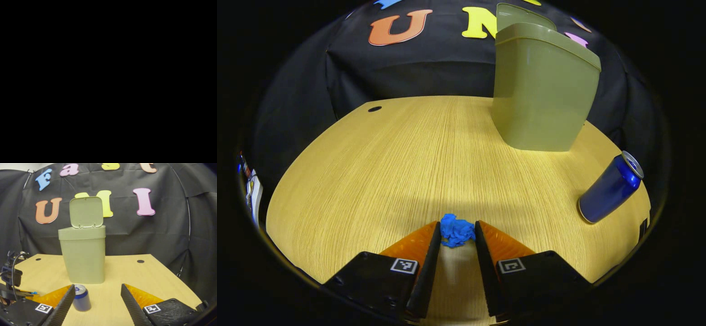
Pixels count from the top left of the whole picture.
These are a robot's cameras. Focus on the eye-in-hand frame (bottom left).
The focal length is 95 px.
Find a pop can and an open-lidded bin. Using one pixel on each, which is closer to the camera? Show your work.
Pop can: pixel (81, 297), depth ≈ 22.8 cm
Open-lidded bin: pixel (83, 253), depth ≈ 39.1 cm
Depths: 22.8 < 39.1
Closer to the camera: pop can
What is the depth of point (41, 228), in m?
0.85
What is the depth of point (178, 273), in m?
0.74
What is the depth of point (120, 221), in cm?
78.2
